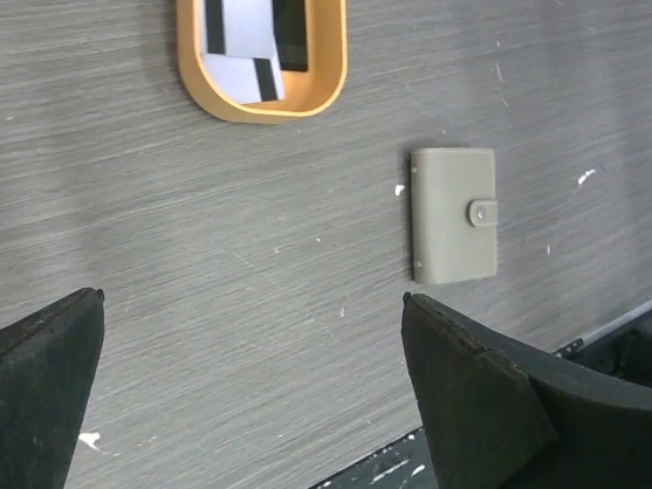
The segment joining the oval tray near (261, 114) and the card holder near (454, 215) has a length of 18.1 cm.
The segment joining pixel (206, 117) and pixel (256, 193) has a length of 6.0 cm.
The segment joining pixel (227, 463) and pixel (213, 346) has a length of 8.1 cm.
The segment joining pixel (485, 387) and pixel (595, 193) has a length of 50.5 cm.
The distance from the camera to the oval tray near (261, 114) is 30.5 cm.
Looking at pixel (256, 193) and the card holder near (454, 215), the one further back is the card holder near (454, 215).
